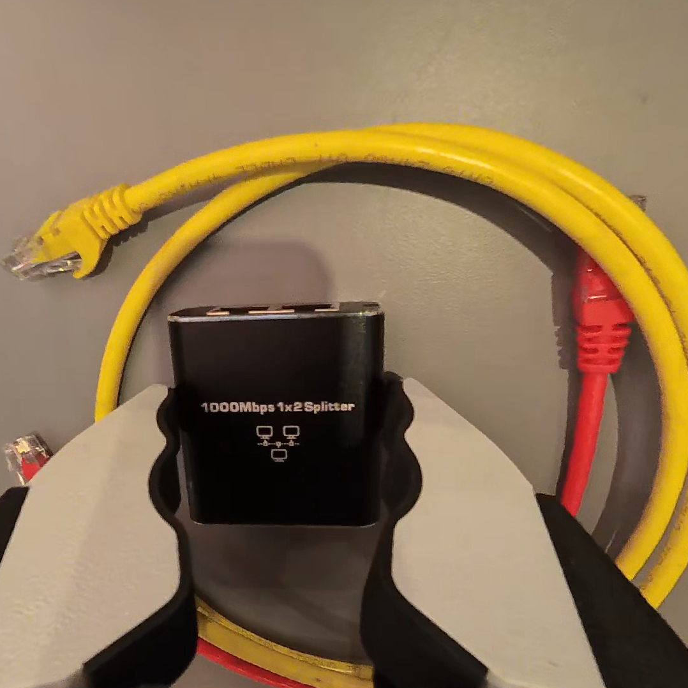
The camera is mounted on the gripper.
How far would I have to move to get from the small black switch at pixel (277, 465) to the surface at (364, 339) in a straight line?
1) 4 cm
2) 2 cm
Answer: 1)
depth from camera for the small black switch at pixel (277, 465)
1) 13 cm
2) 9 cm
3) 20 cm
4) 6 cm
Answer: 1)
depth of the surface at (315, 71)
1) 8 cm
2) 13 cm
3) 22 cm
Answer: 2)
